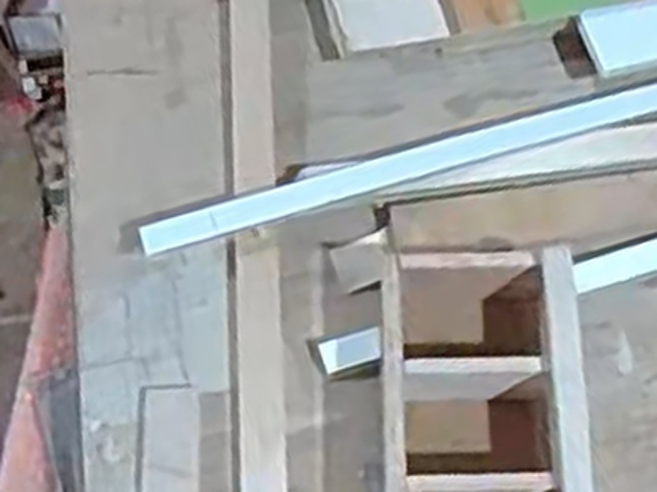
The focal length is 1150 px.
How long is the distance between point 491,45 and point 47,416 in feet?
1.328

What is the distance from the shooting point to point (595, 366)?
2.406 feet

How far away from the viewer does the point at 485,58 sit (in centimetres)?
82.1

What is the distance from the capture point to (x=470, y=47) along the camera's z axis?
32.20 inches

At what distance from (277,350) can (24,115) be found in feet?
3.534

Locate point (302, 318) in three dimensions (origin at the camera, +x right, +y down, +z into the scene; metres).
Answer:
(-0.016, 0.047, 0.751)

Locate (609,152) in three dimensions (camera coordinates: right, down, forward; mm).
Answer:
(192, -64, 774)

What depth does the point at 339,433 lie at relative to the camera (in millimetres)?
717

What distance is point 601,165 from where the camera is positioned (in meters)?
0.772

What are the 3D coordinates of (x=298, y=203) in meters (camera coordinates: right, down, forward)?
(-0.019, -0.028, 0.757)

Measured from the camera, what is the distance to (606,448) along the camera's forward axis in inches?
28.00

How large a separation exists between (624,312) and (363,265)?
17.4 centimetres

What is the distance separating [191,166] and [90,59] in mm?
120

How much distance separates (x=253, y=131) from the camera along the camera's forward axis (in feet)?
2.681

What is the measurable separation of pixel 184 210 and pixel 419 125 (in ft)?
0.597

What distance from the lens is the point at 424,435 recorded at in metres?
0.692

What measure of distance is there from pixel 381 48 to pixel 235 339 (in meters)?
0.235

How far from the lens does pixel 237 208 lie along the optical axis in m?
0.754
